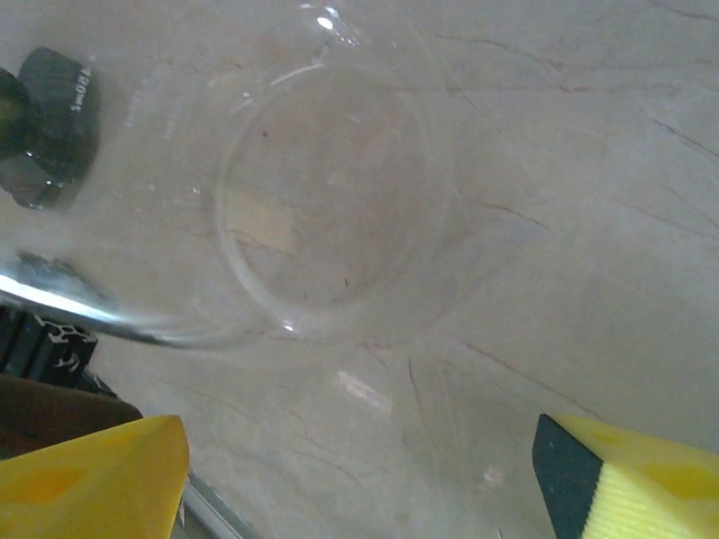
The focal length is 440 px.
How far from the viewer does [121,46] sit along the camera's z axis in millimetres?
219

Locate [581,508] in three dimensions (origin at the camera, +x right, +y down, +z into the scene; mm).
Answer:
(39, 41, 76)

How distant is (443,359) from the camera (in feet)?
0.408

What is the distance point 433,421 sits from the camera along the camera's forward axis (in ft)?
0.408

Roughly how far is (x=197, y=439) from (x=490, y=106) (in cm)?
15.7

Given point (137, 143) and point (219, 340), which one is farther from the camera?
point (137, 143)

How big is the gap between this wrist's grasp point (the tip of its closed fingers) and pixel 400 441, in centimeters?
4.1

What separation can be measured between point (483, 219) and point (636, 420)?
6.1 centimetres

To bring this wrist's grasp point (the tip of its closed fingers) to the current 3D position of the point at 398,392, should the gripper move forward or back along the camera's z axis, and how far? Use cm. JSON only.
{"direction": "forward", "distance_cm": 3.7}

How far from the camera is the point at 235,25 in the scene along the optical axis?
0.585 feet

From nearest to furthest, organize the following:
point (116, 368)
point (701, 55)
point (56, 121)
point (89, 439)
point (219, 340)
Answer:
point (89, 439), point (701, 55), point (219, 340), point (116, 368), point (56, 121)

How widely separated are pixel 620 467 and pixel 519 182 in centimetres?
7.4

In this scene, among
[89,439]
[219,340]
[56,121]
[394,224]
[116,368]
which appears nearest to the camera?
[89,439]

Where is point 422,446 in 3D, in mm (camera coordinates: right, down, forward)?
(20, 50, 125)

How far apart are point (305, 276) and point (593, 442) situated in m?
0.099

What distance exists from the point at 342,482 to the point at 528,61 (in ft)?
0.441

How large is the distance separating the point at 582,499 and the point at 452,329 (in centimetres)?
5.5

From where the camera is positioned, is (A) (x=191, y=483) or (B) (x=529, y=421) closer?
(B) (x=529, y=421)

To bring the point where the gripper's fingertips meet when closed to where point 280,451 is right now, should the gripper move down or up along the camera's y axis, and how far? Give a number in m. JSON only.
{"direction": "down", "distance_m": 0.027}

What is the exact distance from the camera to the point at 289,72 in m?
0.162

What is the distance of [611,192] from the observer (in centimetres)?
10.6

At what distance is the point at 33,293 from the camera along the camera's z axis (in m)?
0.242

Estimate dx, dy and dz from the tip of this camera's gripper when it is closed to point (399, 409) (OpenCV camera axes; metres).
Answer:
(0.012, 0.006, 0.037)

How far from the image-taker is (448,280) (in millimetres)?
125

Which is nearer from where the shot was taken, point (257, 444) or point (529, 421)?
point (529, 421)

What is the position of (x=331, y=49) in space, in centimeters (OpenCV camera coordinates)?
(-0.8, -7.7, 15.3)

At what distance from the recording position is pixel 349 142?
0.479 ft
